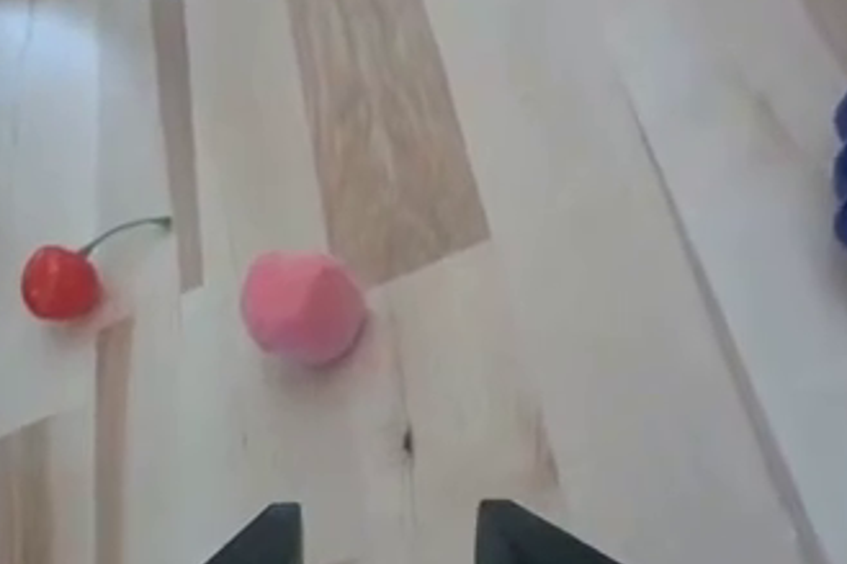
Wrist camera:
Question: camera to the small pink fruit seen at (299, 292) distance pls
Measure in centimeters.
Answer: around 21.2 cm

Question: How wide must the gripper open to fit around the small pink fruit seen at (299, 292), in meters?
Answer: around 0.032 m

